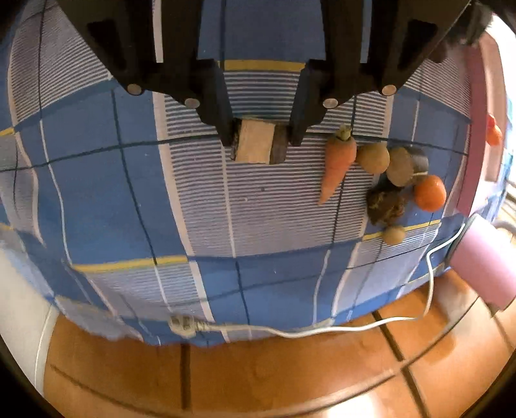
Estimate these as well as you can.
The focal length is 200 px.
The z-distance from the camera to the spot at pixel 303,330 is 25 centimetres.
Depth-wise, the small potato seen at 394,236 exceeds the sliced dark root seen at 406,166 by 6 centimetres.
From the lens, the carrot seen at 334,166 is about 13 centimetres away.
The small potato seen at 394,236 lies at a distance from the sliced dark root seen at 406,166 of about 9 centimetres.
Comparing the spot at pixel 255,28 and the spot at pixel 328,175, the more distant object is the spot at pixel 328,175.
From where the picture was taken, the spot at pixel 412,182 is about 13 centimetres away.
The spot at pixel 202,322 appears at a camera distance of 21 centimetres.
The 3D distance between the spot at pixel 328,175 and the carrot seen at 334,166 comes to 1 centimetre.
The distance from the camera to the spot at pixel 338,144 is 12 centimetres.
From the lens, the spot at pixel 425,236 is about 22 centimetres away.
